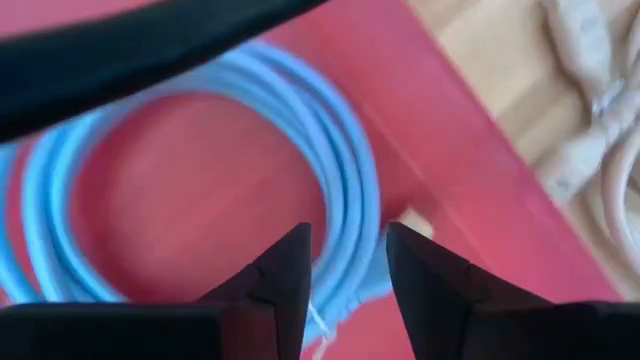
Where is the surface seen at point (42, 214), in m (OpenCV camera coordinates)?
(-0.103, 0.011, 0.118)

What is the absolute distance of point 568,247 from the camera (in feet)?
0.516

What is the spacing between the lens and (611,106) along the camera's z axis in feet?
0.426

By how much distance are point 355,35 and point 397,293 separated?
10.3 cm

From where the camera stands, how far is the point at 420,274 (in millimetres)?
79

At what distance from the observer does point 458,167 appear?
14.8 cm

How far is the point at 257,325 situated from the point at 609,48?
0.173m

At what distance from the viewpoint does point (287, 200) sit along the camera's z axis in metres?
0.141

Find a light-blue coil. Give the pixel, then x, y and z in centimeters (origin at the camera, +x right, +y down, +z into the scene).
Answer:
[340, 171], at (0.7, -0.5, 12.8)

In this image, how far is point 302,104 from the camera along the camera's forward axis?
0.121 metres

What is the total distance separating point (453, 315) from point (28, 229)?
0.142 meters

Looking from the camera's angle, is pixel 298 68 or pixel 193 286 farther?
pixel 193 286

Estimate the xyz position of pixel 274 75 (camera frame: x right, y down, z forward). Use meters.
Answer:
(-0.018, -0.040, 0.119)

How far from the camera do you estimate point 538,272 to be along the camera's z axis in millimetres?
159

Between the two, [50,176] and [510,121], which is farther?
[510,121]

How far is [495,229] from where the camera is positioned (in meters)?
0.153

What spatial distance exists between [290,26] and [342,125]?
0.048 metres
